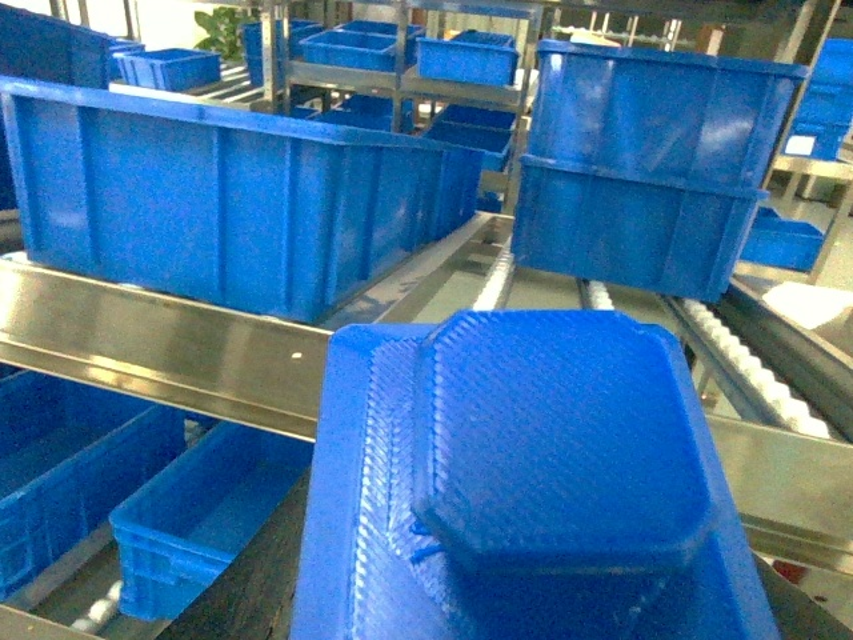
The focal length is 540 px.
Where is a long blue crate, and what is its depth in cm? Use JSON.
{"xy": [691, 116], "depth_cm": 74.6}
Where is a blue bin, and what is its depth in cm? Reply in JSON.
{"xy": [537, 494], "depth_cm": 6.0}
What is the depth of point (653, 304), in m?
0.861
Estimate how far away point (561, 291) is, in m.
0.901
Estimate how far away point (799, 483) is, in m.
0.384
